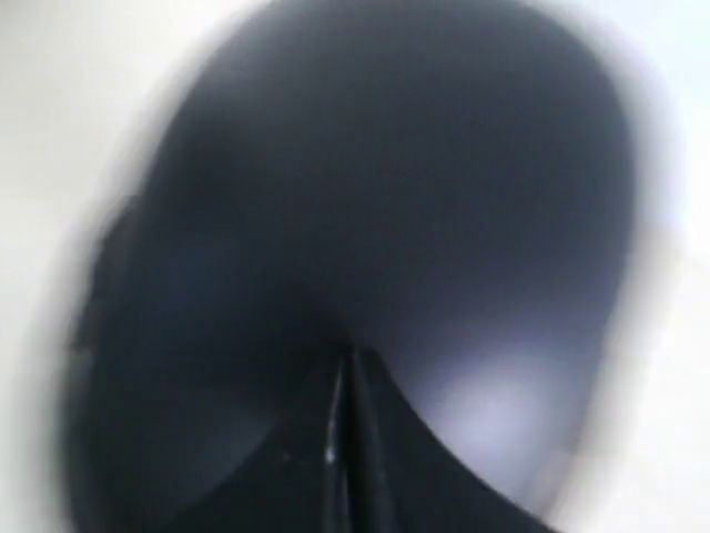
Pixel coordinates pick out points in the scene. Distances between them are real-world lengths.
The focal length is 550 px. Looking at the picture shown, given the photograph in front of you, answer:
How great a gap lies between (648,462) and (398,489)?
49.4cm

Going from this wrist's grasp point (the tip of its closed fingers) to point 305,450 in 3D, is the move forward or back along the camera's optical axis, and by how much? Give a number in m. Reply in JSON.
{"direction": "back", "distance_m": 0.043}

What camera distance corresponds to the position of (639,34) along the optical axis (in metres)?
0.476

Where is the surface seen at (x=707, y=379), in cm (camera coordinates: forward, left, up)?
(50.2, -32.2, -12.4)

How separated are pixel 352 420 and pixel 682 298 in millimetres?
538

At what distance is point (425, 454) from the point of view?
0.252 feet

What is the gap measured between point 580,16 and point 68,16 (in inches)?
16.69

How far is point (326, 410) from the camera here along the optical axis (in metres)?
0.089

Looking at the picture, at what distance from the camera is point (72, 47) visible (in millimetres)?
417

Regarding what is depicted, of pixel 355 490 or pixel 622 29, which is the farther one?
pixel 622 29

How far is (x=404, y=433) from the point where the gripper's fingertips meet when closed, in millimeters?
38

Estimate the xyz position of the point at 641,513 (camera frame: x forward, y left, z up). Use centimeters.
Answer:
(45.1, -23.6, -22.1)

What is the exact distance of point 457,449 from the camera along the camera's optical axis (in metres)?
0.123

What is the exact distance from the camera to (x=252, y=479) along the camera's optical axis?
0.229 ft

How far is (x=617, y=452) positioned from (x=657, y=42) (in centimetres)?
35.0

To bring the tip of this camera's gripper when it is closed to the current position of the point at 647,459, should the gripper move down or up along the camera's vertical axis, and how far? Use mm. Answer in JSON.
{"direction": "down", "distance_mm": 152}

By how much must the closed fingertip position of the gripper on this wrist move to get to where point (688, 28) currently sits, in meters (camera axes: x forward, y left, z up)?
(0.331, -0.274, 0.207)

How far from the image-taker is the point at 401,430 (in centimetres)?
8.4

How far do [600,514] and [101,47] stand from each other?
0.538 meters

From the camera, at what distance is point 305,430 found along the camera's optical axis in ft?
0.272

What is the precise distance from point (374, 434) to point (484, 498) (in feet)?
0.067

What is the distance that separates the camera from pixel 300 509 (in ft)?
0.205

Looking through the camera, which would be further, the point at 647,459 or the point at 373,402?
the point at 647,459

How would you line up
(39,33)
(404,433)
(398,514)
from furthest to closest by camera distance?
(39,33)
(404,433)
(398,514)

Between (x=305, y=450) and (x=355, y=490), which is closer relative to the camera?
(x=305, y=450)

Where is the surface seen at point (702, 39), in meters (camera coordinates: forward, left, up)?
(0.449, -0.285, 0.166)

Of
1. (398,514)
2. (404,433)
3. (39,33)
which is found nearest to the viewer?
(398,514)
